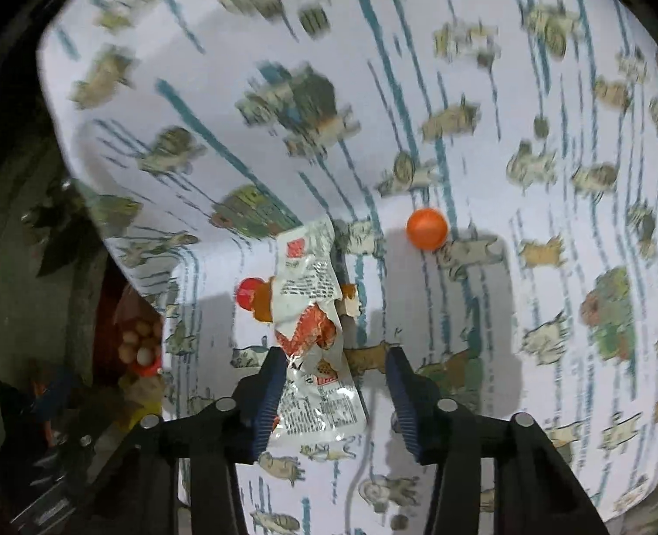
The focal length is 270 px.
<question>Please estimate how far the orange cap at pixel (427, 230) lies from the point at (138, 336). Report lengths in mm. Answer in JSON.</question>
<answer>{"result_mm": 581}</answer>
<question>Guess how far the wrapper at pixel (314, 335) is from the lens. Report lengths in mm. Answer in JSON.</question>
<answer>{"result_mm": 184}</answer>
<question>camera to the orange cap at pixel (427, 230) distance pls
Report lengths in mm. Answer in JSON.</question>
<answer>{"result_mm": 188}</answer>
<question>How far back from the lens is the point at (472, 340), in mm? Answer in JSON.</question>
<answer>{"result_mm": 162}</answer>
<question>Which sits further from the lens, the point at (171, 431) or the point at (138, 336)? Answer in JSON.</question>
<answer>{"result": "point at (138, 336)"}</answer>
